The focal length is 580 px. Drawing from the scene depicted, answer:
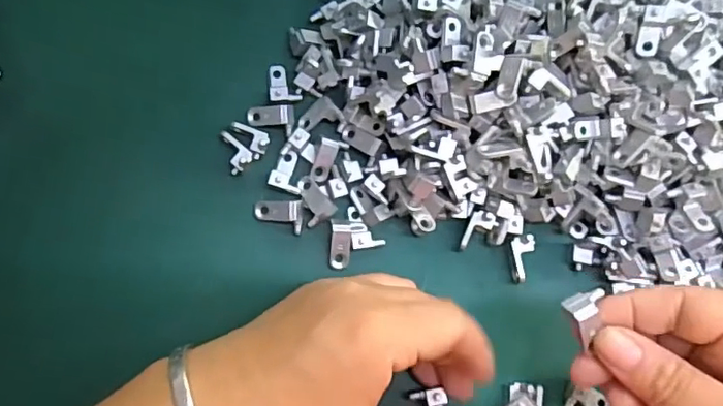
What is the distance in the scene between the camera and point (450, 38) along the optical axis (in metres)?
0.29

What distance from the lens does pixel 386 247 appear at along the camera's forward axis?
30.2 centimetres

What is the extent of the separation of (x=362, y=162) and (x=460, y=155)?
0.05 m

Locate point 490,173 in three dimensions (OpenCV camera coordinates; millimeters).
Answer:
(63, -15, 291)

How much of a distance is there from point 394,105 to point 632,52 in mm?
122

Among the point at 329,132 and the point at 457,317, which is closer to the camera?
the point at 457,317

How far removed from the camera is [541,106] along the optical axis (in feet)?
0.95

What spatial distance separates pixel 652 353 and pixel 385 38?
0.615 feet

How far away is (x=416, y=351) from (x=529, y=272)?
4.25 inches

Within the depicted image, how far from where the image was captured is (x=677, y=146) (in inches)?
11.51

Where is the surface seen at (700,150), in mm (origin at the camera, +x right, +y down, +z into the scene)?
(166, -26, 294)

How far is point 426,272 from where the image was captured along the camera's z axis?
30.4 cm

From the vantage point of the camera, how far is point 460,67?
284mm

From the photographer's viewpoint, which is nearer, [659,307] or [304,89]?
[659,307]

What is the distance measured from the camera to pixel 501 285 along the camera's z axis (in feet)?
1.01

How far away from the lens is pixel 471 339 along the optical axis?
0.24 m

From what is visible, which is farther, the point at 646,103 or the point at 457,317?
the point at 646,103

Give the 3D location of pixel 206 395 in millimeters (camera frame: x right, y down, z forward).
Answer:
(-59, 72, 218)

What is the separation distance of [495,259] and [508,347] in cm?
4.4

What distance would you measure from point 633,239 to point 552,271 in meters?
0.04

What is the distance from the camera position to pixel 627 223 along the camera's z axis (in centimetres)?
30.2
